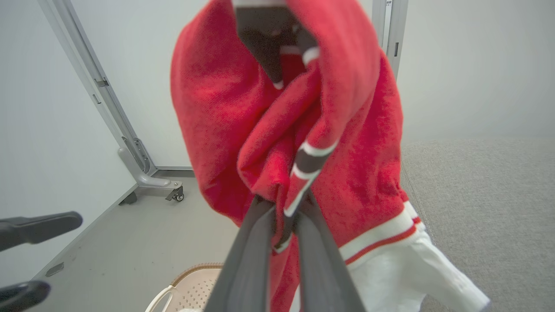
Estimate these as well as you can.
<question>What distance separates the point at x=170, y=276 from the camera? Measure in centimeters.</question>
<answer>~63.0 cm</answer>
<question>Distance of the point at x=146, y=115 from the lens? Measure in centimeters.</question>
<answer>~88.2 cm</answer>
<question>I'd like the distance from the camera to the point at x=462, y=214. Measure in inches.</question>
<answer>~10.7 in</answer>
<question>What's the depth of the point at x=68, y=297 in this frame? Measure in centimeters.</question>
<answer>~61.7 cm</answer>
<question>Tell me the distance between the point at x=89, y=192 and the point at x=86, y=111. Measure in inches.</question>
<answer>~11.3 in</answer>
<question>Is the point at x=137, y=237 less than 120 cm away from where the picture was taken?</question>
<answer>yep</answer>
